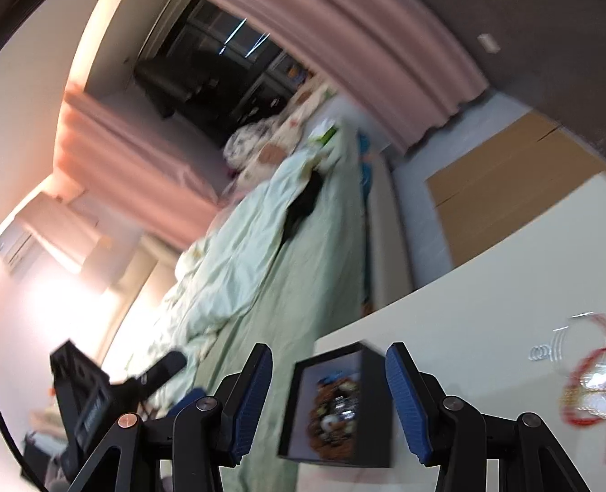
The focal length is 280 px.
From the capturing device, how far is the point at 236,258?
3.125 ft

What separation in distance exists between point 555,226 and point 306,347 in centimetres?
38.5

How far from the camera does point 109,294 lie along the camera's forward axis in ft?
6.21

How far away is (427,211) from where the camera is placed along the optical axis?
1.11 metres

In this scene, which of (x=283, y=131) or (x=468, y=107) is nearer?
(x=468, y=107)

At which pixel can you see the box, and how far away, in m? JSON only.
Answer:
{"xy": [375, 403], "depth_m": 0.215}

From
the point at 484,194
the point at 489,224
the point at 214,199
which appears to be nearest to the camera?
the point at 489,224

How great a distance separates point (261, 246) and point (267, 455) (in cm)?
60.3

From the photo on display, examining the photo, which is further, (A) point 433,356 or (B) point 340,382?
(B) point 340,382

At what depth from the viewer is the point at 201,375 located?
30.90 inches

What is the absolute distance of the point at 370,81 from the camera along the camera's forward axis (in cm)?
127.5

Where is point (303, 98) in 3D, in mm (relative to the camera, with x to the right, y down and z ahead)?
(-16, -1282, 2181)

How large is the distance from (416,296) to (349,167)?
78.0 centimetres

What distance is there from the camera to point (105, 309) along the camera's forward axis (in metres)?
1.80

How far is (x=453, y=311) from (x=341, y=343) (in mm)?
164

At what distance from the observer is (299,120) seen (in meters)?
1.62

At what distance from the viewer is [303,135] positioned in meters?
1.68

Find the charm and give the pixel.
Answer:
(595, 385)

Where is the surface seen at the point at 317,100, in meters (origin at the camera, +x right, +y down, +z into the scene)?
(0.072, -0.886, 1.522)
